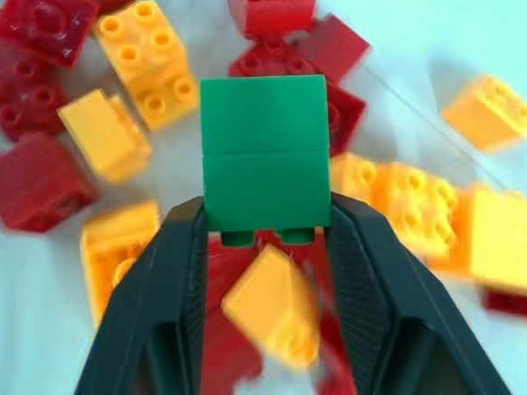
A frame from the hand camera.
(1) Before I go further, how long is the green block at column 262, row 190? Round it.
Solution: ~0.03 metres.
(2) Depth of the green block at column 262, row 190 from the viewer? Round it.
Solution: ~0.09 metres.
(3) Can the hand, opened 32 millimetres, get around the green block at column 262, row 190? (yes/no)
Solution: Yes.
